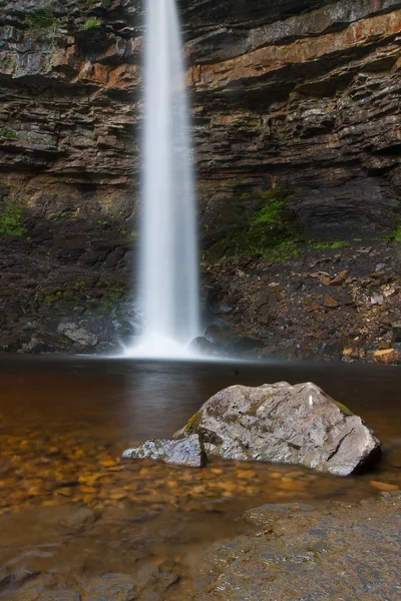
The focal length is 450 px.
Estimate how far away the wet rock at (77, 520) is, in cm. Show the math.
Opposite edges: (66, 529), (93, 509)
Actual size ~ 20.1 cm
Size in pixels = sqrt((93 - 66)**2 + (529 - 509)**2) = 34 px
Depth = focal length * actual size / size in pixels = 450 * 20.1 / 34 = 266.0 cm
